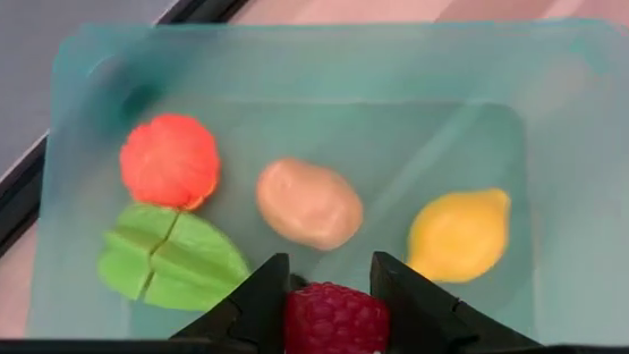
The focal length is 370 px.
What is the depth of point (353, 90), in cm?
22.0
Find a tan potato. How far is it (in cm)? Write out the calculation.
Location: (308, 202)
Edges: (256, 186), (360, 221)
Size in pixels = √((360 − 256)² + (221 − 186)²) = 110 px
True size ≈ 5.4 cm
Distance from the camera = focal length × true size ÷ size in pixels = 370 × 5.4 ÷ 110 = 18.2 cm
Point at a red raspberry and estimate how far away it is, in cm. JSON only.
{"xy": [334, 333], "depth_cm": 8.0}
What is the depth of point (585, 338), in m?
0.196
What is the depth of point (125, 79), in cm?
20.5
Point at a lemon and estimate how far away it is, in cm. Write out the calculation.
Location: (459, 234)
Edges: (409, 235), (507, 235)
Size in pixels = 507 − 409 = 98 px
True size ≈ 4.2 cm
Distance from the camera = focal length × true size ÷ size in pixels = 370 × 4.2 ÷ 98 = 15.9 cm
